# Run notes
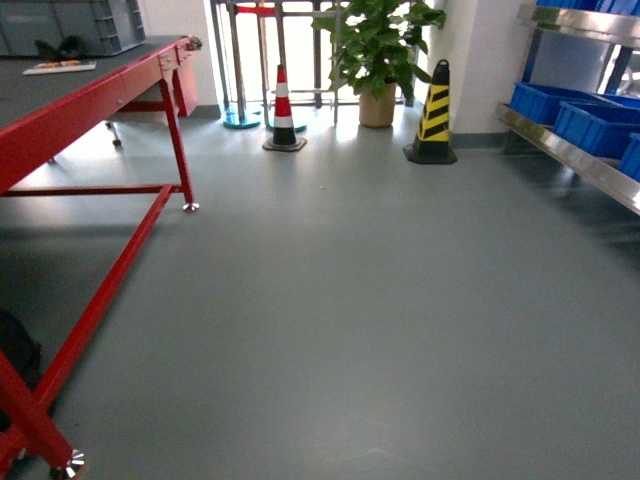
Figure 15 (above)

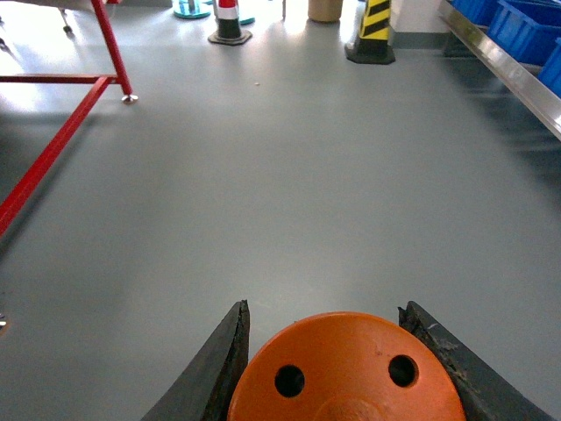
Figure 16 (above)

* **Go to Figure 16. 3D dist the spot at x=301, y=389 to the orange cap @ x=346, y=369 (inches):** 0.4
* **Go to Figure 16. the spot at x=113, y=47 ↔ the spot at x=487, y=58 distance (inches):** 79.6
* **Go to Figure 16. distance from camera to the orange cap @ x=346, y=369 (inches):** 2.6
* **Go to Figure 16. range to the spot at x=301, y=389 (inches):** 2.7
